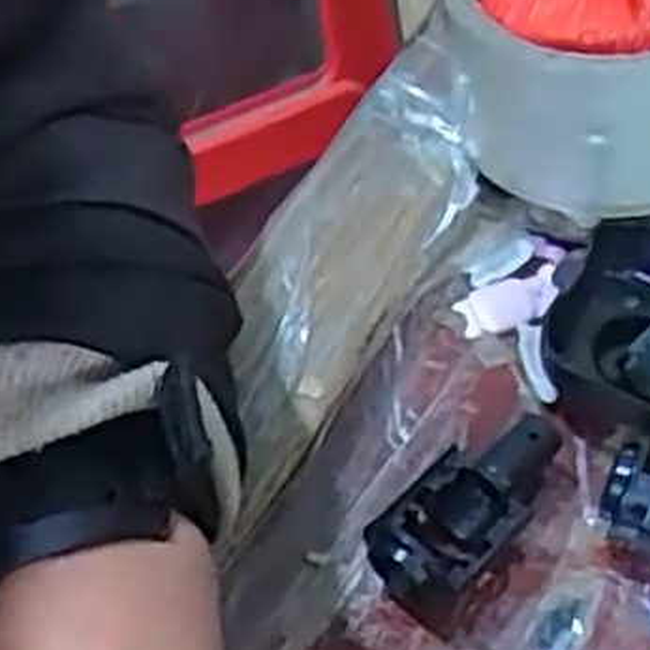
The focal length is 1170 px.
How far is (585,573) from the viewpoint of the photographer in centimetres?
27.4

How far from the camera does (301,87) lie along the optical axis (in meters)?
1.143

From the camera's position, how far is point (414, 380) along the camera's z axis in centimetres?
30.4

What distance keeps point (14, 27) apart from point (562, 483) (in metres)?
0.163

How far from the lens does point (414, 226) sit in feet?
1.034

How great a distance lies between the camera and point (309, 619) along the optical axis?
27.4cm

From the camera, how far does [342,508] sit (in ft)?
0.942

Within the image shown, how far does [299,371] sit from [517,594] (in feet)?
0.248

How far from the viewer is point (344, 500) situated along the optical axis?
0.289 m

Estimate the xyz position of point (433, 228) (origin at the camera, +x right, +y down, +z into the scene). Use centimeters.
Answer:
(2.9, -2.6, 31.8)

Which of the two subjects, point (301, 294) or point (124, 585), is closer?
point (124, 585)

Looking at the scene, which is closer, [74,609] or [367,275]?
[74,609]

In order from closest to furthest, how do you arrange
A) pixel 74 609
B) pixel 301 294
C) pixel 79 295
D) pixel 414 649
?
pixel 74 609 < pixel 79 295 < pixel 414 649 < pixel 301 294

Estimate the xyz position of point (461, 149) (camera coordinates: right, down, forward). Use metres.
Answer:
(0.037, -0.048, 0.321)

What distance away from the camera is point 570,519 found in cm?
28.2

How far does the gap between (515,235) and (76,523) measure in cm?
15.8

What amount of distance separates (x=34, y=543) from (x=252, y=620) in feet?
0.269

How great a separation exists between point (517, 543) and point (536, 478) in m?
0.017

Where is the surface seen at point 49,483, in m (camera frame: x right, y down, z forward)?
(-0.049, 0.028, 0.208)

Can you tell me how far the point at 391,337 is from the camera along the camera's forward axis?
0.303m

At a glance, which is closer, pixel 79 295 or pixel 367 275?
pixel 79 295

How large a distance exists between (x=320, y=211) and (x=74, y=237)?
0.094 metres

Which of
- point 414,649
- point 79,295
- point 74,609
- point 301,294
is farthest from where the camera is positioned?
point 301,294
